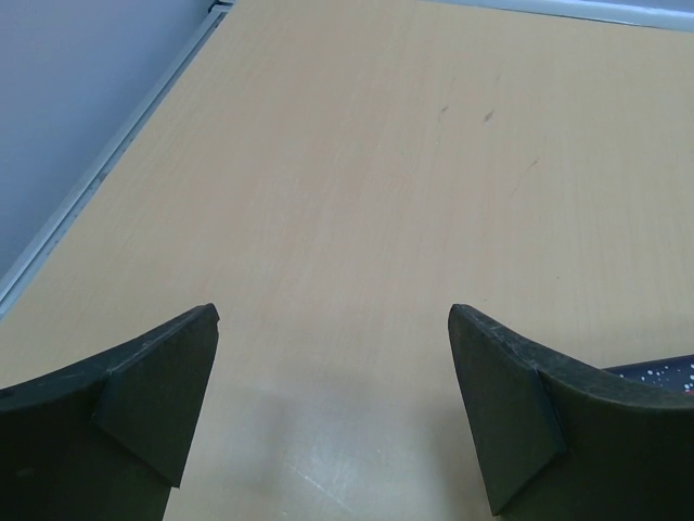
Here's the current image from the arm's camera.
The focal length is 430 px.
* **point [225, 52] camera range:** 37.0 centimeters
* **farther from viewpoint point [490, 39] vs point [659, 473]:** point [490, 39]
* **point [107, 35] camera range:** 33.7 centimeters
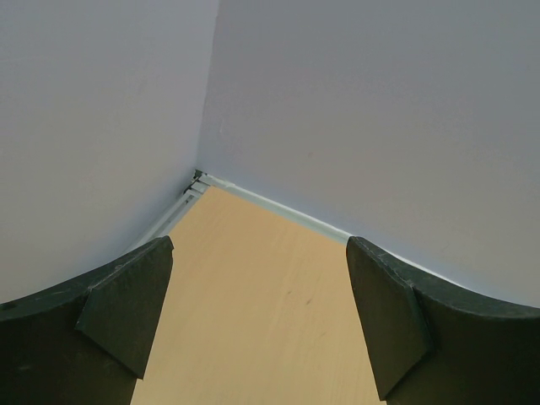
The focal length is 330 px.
* **point [322, 369] camera range:** 43.9 centimeters
* **farther from viewpoint point [439, 338] vs point [204, 376]:** point [204, 376]
* **point [412, 26] camera range:** 42.3 centimeters
